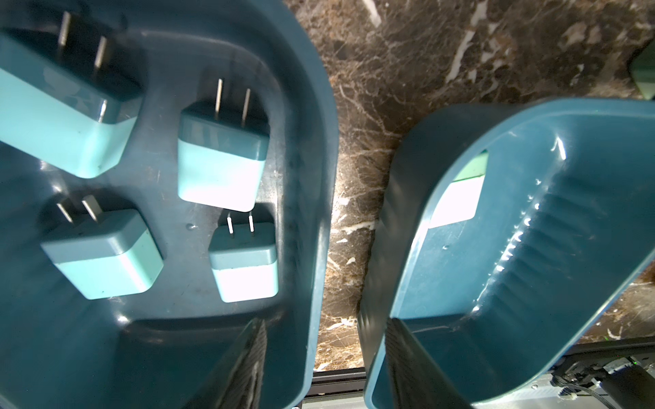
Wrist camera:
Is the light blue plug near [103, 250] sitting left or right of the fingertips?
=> Left
